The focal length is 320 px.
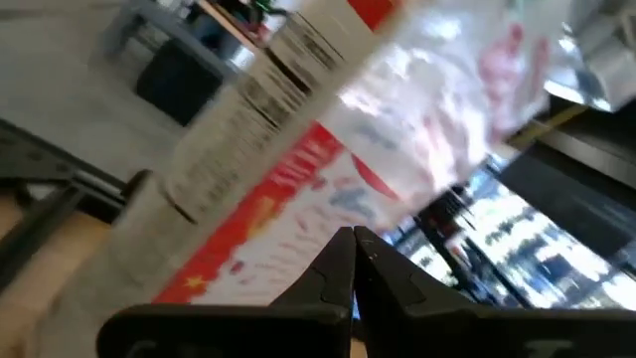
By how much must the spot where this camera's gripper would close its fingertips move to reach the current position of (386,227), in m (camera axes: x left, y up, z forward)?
(-0.030, -0.009, 0.089)

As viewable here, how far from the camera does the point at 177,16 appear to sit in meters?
2.714

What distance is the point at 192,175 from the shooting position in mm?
118

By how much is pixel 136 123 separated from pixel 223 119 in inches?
93.23

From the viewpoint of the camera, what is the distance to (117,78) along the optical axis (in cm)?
239.4

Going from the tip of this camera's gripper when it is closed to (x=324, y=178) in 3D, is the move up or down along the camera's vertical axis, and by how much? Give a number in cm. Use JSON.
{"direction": "up", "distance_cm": 2.1}

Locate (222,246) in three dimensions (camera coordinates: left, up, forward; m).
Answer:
(0.041, -0.026, 0.133)

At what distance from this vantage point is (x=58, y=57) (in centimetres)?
202.0

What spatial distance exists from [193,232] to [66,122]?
6.532 feet

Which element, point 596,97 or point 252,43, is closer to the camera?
point 252,43

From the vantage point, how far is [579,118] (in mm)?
3374

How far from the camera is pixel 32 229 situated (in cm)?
21.9

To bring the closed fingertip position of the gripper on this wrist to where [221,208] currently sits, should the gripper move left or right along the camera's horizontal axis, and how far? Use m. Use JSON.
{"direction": "left", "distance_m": 0.048}

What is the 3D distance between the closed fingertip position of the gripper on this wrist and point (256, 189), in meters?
0.040

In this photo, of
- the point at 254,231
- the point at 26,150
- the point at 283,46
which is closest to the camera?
the point at 283,46

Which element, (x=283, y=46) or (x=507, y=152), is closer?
(x=283, y=46)

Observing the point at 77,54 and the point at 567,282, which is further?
the point at 567,282

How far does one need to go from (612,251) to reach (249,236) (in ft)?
12.159

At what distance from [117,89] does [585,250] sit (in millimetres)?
4110

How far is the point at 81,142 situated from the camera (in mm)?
1605

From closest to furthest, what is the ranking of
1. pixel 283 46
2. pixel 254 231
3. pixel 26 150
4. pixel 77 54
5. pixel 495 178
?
pixel 283 46 → pixel 254 231 → pixel 26 150 → pixel 77 54 → pixel 495 178

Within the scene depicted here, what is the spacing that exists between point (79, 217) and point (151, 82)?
97.92 inches

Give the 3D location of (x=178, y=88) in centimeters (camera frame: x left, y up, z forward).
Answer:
(108.4, 71.7, 243.1)

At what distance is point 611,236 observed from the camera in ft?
9.210

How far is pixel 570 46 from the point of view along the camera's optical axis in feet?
8.918

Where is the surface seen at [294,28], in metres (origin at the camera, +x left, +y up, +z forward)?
(0.008, 0.049, 0.101)

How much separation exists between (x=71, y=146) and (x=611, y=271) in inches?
156.52
